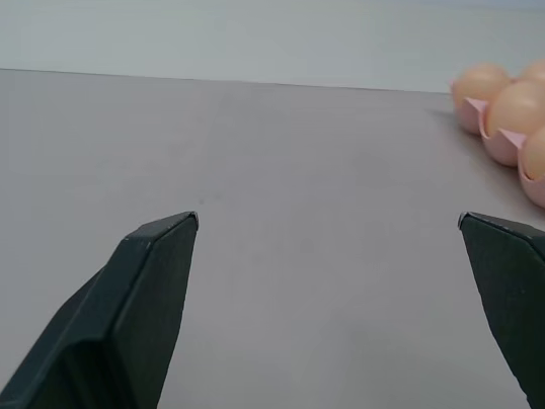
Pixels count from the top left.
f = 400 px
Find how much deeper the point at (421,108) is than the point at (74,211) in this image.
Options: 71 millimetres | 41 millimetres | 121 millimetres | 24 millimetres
121 millimetres
